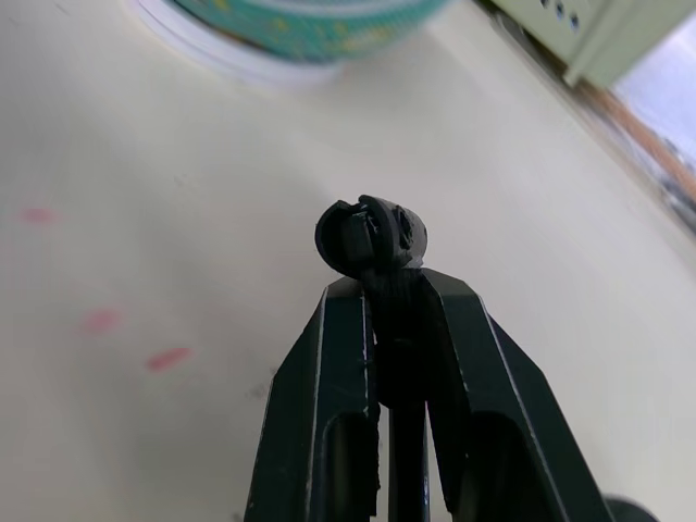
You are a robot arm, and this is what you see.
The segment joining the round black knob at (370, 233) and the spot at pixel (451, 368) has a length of 3.1 cm.
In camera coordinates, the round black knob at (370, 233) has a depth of 8.4 cm.
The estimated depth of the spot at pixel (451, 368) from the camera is 6.4 cm.
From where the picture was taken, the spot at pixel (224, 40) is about 17.9 cm away.
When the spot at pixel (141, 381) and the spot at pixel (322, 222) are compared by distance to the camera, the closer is the spot at pixel (322, 222).
